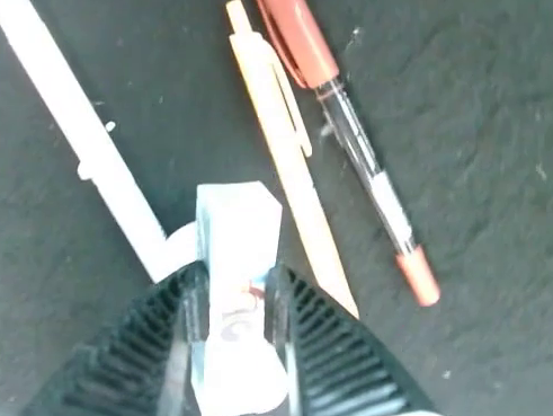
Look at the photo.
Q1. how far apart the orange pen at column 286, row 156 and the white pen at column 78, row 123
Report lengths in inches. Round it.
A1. 3

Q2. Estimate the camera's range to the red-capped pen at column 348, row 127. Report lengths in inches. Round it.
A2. 8

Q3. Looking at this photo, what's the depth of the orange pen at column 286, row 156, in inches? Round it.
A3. 8

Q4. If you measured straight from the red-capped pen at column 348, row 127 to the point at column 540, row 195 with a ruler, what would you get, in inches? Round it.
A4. 4

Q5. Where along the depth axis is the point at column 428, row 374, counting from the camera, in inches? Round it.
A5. 10

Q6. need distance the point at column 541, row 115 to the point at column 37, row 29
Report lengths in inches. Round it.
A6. 8

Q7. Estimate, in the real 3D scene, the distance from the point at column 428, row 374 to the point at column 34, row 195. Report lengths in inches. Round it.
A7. 8

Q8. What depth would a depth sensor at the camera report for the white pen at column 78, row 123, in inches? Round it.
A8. 8

